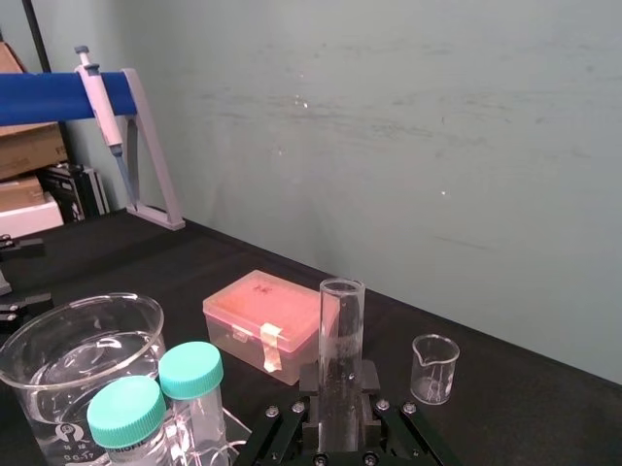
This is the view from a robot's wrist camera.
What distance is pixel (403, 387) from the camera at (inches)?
14.1in
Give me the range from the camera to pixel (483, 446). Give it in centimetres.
30.2cm
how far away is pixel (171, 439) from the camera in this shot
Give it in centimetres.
21.9cm
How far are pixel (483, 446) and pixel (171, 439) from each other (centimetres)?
23.7cm
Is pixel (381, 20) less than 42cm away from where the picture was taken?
no
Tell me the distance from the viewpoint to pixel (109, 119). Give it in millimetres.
587mm
